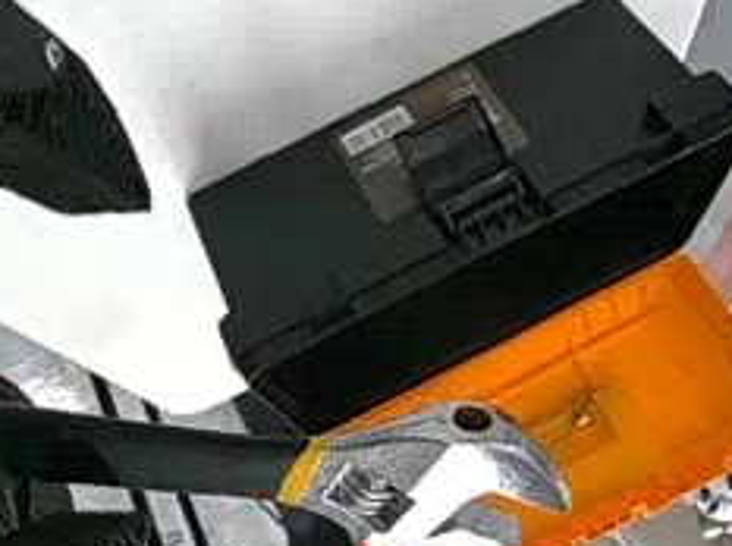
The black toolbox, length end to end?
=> 340 mm
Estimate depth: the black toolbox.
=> 412 mm
